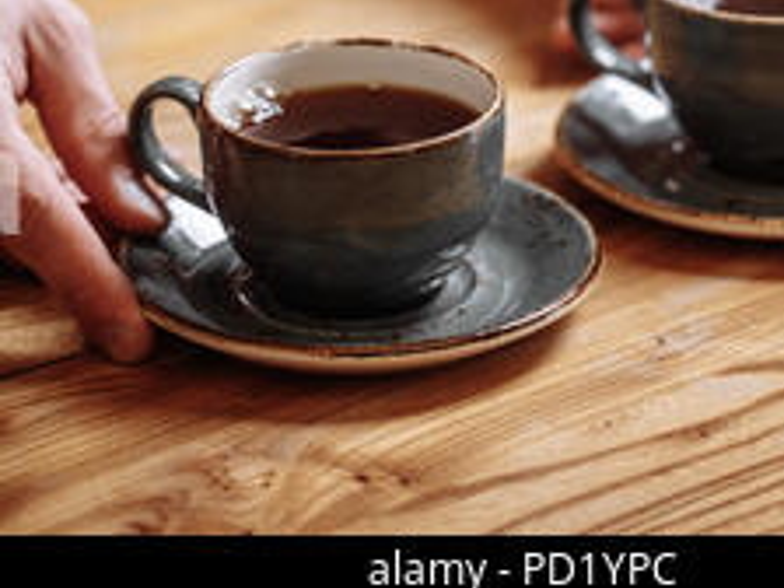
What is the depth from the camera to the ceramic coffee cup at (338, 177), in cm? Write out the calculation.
Edge pixels: (133, 165), (505, 165)
Actual size across the view ≈ 10.8 cm
Apparent size = 505 − 133 = 372 px
Focal length ≈ 3520 px
Distance = focal length × actual size / apparent size = 3520 × 10.8 / 372 = 102.2 cm
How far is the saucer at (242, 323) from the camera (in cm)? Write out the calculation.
Edge pixels: (133, 287), (600, 263)
Actual size across the view ≈ 14.0 cm
Apparent size = √((600 − 133)² + (287 − 263)²) = 468 px
Distance = focal length × actual size / apparent size = 3520 × 14.0 / 468 = 105.3 cm
